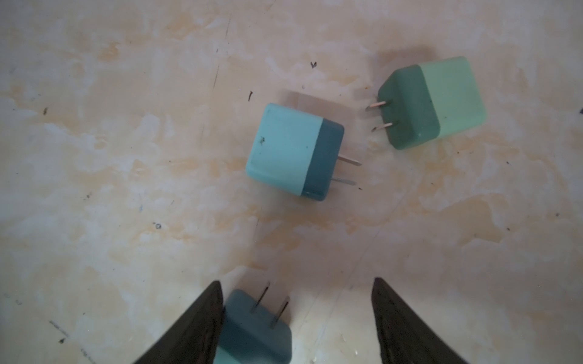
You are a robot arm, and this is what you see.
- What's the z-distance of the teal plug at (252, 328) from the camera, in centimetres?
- 9.6 centimetres
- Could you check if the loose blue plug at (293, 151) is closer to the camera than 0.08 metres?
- no
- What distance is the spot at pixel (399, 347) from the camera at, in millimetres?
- 76 millimetres
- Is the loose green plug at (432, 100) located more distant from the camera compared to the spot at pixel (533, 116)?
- no
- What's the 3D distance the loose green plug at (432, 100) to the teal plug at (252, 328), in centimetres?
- 14.2 centimetres
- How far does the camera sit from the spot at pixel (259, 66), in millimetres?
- 138 millimetres
